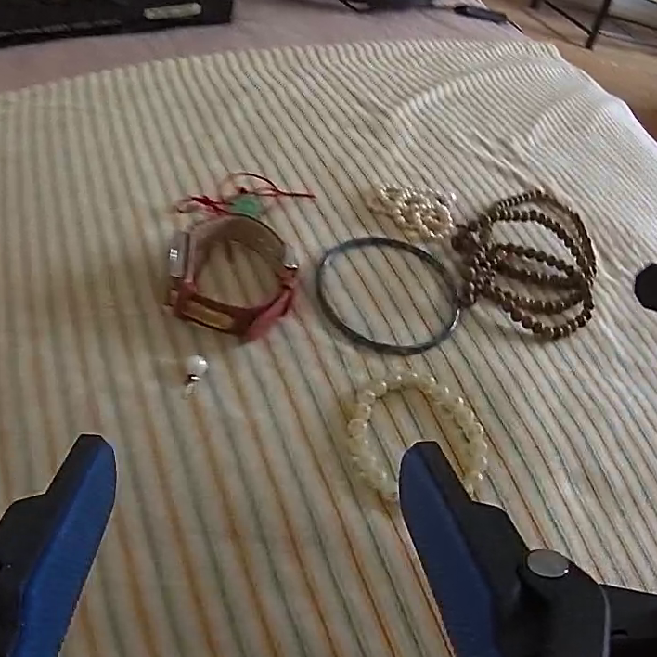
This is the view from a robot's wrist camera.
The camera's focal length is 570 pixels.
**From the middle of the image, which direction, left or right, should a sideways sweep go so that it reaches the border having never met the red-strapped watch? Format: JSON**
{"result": "right"}

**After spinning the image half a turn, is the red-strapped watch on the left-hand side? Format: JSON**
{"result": "no"}

